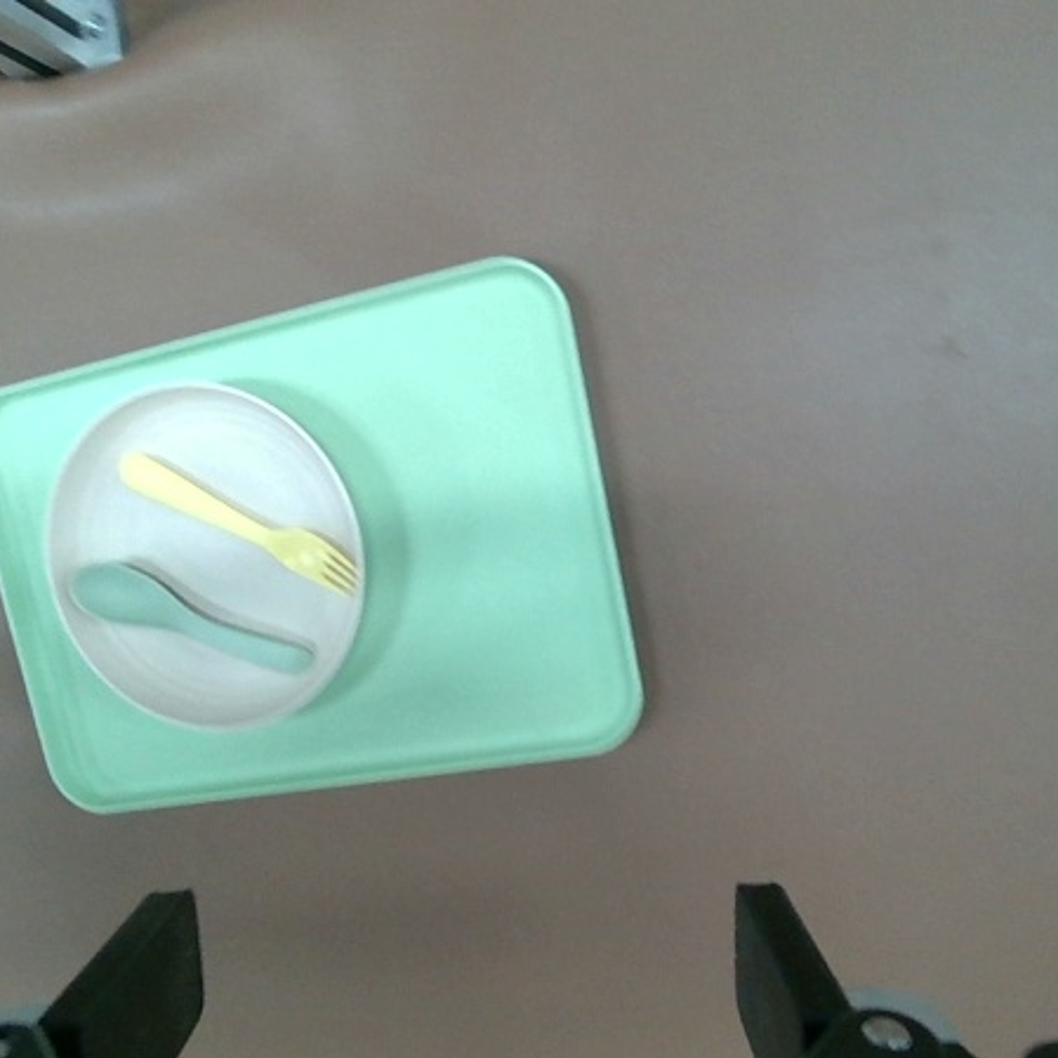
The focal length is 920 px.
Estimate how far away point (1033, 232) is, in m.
0.421
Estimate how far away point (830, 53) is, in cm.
42.8
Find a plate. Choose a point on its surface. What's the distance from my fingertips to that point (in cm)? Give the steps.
Where the fingertips would meet: at (469, 901), depth ~ 16.4 cm
Plate: at (159, 672), depth ~ 53.7 cm
Ahead = object depth - fingertip depth = 53.7 - 16.4 = 37.3 cm
Right of the fingertips ~ -20.8 cm
Down from the fingertips ~ 0.1 cm
Total distance = sqrt(ahead**2 + right**2 + down**2) = sqrt(37.3**2 + (-20.8)**2 + 0.1**2) = 42.7 cm
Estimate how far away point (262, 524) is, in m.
0.518
